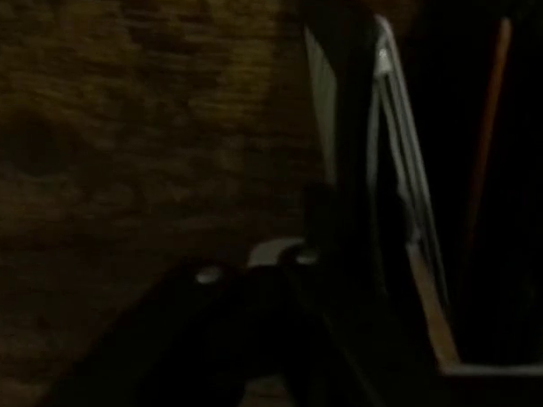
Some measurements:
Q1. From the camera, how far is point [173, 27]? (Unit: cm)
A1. 20.1 cm

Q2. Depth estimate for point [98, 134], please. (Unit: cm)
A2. 22.5 cm

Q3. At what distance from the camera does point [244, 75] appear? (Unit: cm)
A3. 20.6 cm

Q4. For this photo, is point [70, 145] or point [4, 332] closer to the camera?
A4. Point [70, 145]

